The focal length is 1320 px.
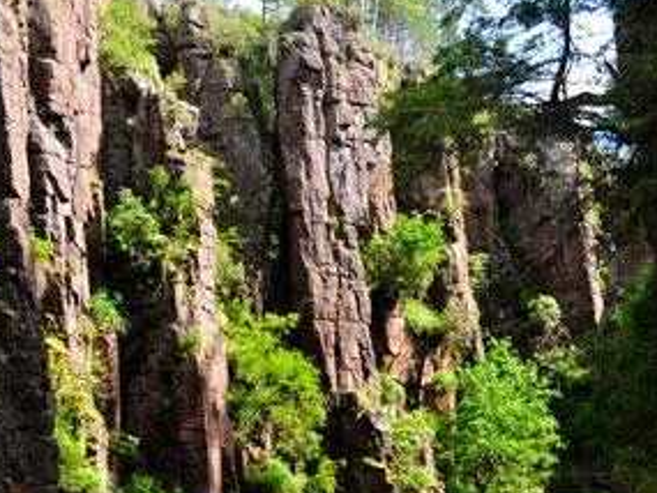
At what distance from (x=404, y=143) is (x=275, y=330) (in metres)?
17.2

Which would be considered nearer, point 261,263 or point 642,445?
point 642,445

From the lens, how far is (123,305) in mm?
32699

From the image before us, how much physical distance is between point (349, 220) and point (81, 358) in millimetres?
13554

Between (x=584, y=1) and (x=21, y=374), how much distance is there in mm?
13100

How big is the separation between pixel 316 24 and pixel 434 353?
1113 centimetres

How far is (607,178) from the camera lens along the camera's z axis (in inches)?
899

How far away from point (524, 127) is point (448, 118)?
4.42ft

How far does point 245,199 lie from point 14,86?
12930mm

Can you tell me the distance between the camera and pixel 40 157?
28356 millimetres

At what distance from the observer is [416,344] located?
42.4 m

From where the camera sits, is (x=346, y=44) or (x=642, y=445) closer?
(x=642, y=445)

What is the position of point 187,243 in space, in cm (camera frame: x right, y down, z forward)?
(-361, -9, 3362)

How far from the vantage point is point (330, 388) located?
37905 millimetres

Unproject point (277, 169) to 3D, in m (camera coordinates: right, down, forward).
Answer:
(-1.57, -2.33, 40.00)

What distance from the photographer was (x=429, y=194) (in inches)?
1783

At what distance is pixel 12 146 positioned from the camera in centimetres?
2695

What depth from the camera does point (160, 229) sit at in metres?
33.5

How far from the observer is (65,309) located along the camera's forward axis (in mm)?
28559

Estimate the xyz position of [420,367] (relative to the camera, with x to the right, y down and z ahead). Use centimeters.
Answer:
(286, 385, 4240)
